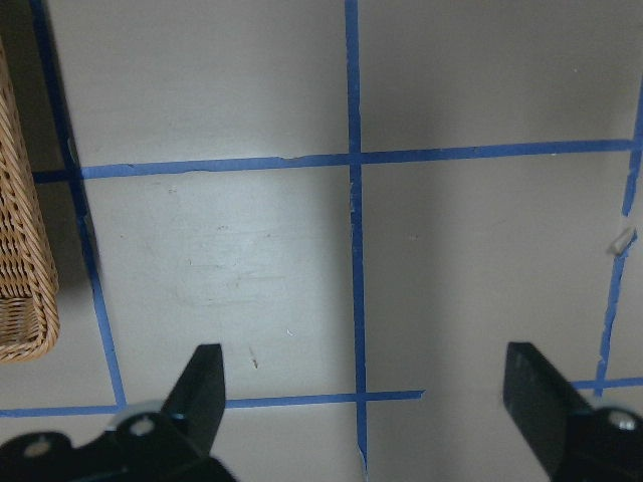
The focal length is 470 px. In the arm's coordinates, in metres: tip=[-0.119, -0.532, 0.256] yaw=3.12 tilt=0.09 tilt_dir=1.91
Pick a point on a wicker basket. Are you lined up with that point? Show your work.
Wicker basket: at (30, 326)
Going straight down, the gripper lands at: (339, 198)
Error right in the image ≈ -0.254 m
Error up in the image ≈ -0.091 m
Image right, in the arm's axes = (cos(yaw), sin(yaw)) = (cos(3.12), sin(3.12)) = (-1.000, 0.022)
Image up, in the arm's axes = (-sin(yaw), cos(yaw)) = (-0.022, -1.000)
Move = error right × image right + error up × image up = -0.254 × (-1.000, 0.022) + (-0.091) × (-0.022, -1.000) = (0.256, 0.085) m
Target = tip + move = (-0.119, -0.532) + (0.256, 0.085) = (0.137, -0.447) m
Distance to move = √(0.256² + 0.085²) = 0.270 m
Lined up (within 0.02 m)? 0.270 ≥ 0.02, so no
